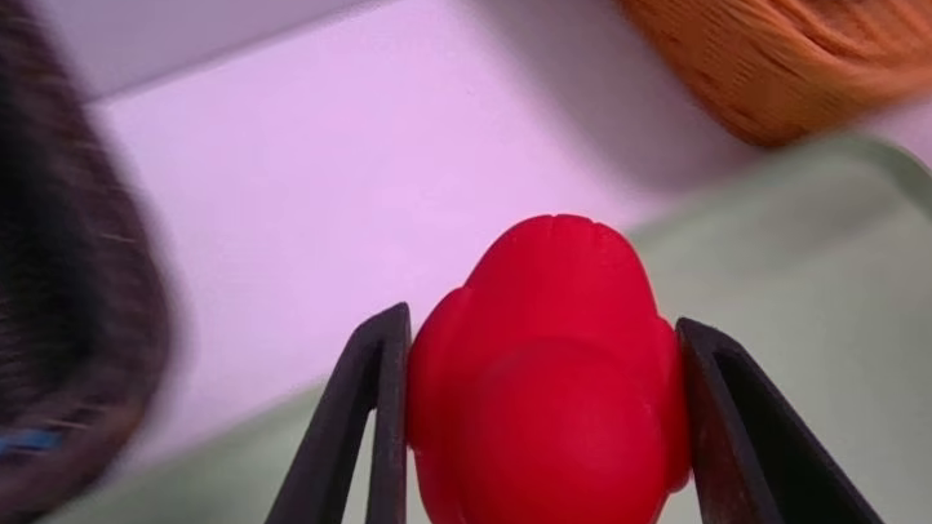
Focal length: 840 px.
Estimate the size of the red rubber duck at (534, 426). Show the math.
Physical span ≈ 3.7 cm
Edges: (432, 522), (657, 311)
Span in the image = √((657 - 432)² + (522 - 311)²) = 308 px
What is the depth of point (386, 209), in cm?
33.7
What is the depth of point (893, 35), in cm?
38.2
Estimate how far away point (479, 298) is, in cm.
9.9
